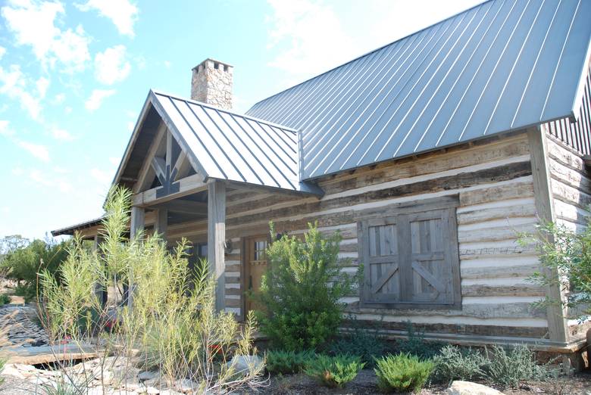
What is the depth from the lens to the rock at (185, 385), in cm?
660.9
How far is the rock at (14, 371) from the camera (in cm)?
703.1
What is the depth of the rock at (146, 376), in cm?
727.0
